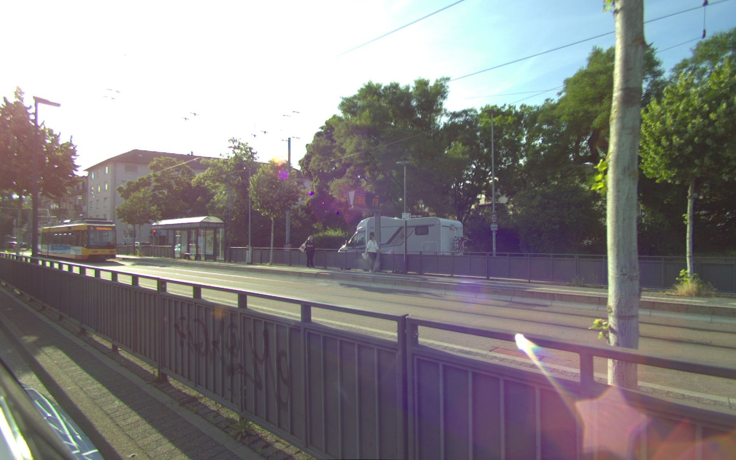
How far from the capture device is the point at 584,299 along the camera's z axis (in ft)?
30.1

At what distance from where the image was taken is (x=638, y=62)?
1541mm

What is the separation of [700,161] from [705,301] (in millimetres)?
3275

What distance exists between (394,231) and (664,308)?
1146 cm

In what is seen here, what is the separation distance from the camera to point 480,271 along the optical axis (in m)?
13.9

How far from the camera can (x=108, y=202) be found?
6763cm

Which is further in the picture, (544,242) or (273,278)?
(544,242)

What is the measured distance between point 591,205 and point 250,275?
57.4 feet

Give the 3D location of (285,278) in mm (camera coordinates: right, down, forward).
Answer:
(-3390, 2118, 16736)

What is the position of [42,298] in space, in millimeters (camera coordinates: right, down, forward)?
(-6097, 1283, 7289)

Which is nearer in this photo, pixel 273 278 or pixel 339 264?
pixel 273 278

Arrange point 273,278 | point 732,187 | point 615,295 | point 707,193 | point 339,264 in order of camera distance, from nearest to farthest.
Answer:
point 615,295, point 273,278, point 339,264, point 732,187, point 707,193

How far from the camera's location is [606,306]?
8.79 metres

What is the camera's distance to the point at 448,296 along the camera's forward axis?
11.3 metres

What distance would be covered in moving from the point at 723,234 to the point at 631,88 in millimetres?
25208

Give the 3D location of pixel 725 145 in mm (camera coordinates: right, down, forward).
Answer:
(8726, -1932, 9197)

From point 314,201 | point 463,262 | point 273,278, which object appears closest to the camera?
point 463,262

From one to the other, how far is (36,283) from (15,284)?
2835mm

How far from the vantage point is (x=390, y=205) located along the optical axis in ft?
83.3

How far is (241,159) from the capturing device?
4031 cm

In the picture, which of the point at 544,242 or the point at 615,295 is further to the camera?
the point at 544,242

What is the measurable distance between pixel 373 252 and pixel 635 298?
9.43 metres

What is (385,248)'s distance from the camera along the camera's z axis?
61.4 ft
